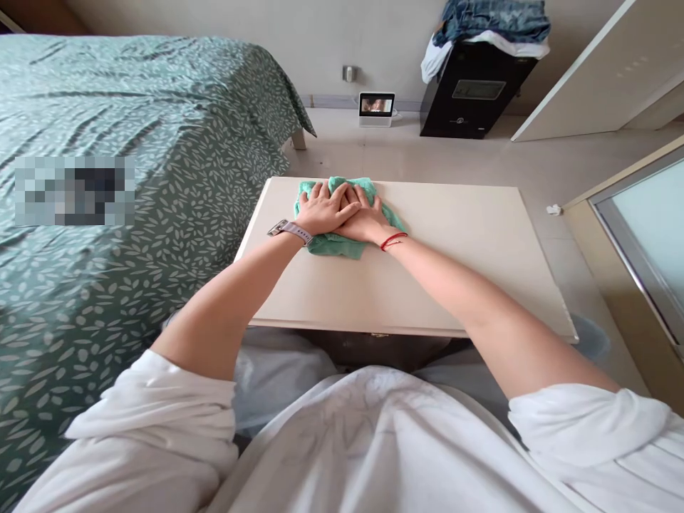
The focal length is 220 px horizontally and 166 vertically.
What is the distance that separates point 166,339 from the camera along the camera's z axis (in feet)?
0.659

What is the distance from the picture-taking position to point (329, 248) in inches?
15.22

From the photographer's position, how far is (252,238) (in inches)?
16.01

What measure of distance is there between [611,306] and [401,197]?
4.581ft

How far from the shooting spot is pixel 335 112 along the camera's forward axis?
147.4 cm

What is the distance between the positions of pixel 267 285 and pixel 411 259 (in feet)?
0.652

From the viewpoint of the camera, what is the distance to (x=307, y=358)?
0.427 meters

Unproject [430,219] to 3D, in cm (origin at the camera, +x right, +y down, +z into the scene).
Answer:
(17.7, -9.9, 43.6)

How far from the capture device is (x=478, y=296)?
22.8cm

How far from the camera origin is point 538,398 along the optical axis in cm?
15.0

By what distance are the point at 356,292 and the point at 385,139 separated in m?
1.607

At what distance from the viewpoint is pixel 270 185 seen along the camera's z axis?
0.477 meters

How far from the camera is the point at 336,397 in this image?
259 mm

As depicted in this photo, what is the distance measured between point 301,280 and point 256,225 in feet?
0.554

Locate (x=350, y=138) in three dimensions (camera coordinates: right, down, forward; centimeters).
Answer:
(5.5, -98.8, 141.5)

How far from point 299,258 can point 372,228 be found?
0.141 meters

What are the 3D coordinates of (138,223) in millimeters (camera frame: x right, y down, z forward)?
(-395, -85, 448)
